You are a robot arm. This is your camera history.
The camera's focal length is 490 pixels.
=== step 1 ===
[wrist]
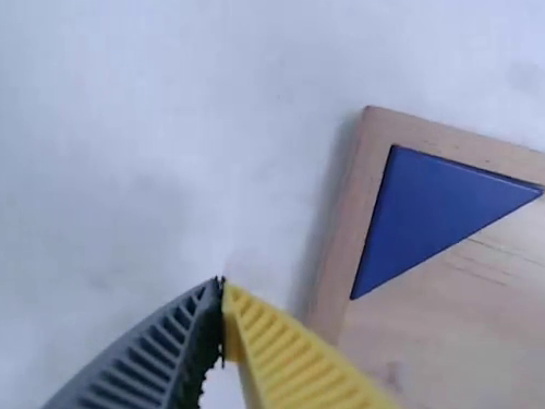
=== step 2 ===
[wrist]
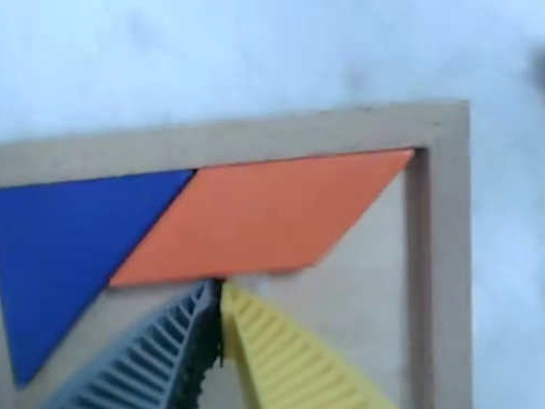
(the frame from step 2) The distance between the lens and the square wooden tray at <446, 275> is 119 millimetres.
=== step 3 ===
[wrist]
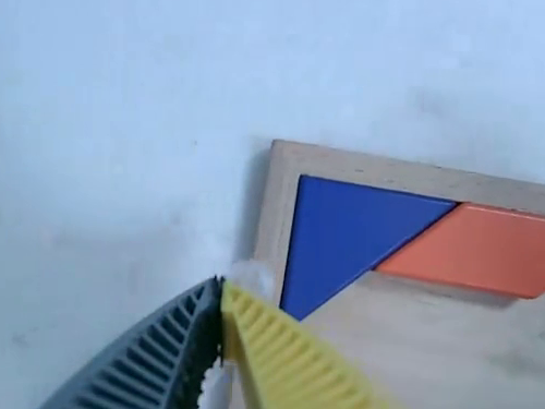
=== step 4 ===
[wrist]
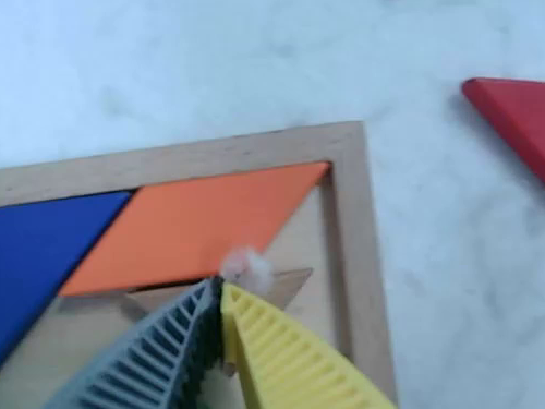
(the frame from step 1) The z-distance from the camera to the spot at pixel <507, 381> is 157 millimetres.
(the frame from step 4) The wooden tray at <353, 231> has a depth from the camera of 130 millimetres.
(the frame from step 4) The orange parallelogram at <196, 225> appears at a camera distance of 125 millimetres.
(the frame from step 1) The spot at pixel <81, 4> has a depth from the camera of 152 millimetres.
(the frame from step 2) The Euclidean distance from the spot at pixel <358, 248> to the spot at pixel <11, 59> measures 94 millimetres.
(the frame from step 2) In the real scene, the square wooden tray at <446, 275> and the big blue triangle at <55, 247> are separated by 92 millimetres, point to point.
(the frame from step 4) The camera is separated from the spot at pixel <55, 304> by 128 millimetres.
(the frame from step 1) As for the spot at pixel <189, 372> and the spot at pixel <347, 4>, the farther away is the spot at pixel <347, 4>.
